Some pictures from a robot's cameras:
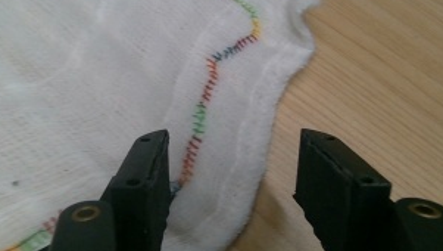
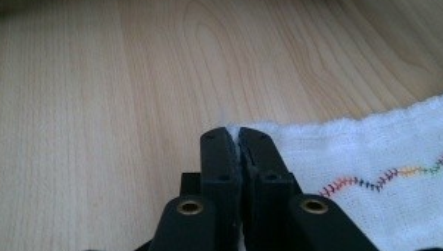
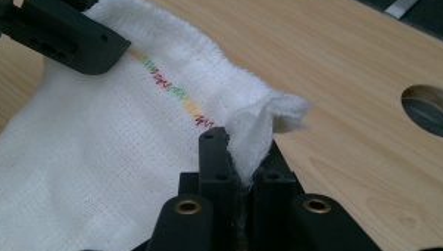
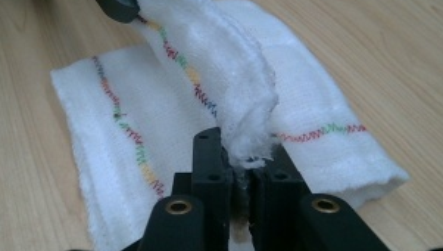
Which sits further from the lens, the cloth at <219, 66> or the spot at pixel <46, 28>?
It would be the spot at pixel <46, 28>.
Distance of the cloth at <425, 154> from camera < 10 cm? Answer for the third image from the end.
No.
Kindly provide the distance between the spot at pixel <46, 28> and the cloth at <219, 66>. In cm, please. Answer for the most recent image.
Around 17.2 cm, point to point.
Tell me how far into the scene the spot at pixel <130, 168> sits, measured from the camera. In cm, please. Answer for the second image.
It's roughly 13.8 cm from the lens.
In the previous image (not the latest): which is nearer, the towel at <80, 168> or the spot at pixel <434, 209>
I'd say the towel at <80, 168>.
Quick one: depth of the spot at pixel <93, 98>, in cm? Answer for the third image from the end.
The camera is 15.4 cm from the spot at pixel <93, 98>.
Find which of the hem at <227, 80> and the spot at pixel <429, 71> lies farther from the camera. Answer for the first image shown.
The spot at pixel <429, 71>, I'd say.
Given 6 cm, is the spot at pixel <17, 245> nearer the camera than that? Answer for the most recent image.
No.
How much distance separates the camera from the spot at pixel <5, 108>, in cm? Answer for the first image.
11.4 cm, roughly.
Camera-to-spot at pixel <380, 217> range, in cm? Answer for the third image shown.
Looks like 18.5 cm.
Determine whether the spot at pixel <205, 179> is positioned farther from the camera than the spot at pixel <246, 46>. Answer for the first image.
No.
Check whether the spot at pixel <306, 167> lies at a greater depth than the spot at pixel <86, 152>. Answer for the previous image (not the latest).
Yes.
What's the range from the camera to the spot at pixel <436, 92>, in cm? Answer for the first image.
15.4 cm or so.
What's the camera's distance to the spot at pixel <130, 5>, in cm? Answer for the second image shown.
Looks like 19.4 cm.
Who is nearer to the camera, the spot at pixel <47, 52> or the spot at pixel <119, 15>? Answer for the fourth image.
The spot at pixel <119, 15> sits closer.
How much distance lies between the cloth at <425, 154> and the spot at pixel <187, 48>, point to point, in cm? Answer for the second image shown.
The distance is about 13.2 cm.
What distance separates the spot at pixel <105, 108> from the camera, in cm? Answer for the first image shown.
Somewhere near 10.3 cm.
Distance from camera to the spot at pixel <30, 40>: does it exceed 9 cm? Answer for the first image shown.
Yes.
